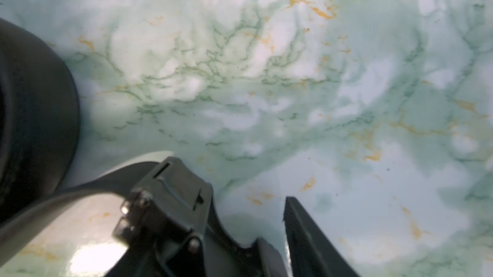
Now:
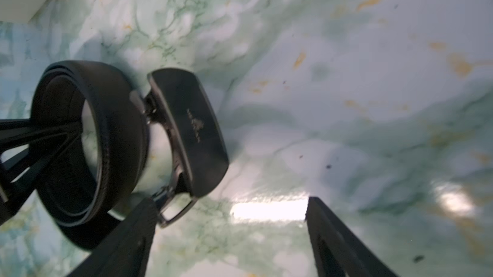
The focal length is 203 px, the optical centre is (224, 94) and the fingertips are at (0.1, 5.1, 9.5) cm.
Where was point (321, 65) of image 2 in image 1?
[326, 197]
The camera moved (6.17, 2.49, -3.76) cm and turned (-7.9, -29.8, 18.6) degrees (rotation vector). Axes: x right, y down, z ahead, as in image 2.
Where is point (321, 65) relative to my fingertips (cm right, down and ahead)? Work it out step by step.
Same point in image 1: (326, 197)
Lens distortion: small
Corrected for the turn = (326, 197) rotated by (7.9, 29.8, -18.6) degrees = (562, 136)
Parallax in x = 562 - 321 = 241 px
Pixels from centre = 562 - 224 = 338 px
Depth = (focal length · move right - pixels from centre · move ahead) / parallax = (203 · 6.17 - 338 · (-3.76)) / 241 = (1252.51 - (-1270.88)) / 241 = 2523.39 / 241 = 10.5 cm
Right of the camera = (x - centre x) · depth / focal length = (321 - 224) · 10.5 / 203 = 5.0 cm
Down from the camera = (y - centre y) · depth / focal length = (65 - 94) · 10.5 / 203 = -1.5 cm
From the fingertips = (right, down, depth) - fingertips = (5.0, -1.5, 10.5) - (0.1, 5.1, 9.5) = (4.9, -6.6, 1.0) cm
Between the fingers? no
